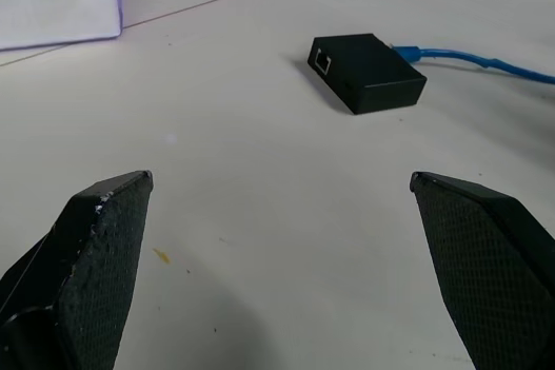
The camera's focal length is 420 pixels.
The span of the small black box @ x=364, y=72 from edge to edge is 6.3 centimeters.
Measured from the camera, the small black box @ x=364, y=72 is 23.0 centimeters away.
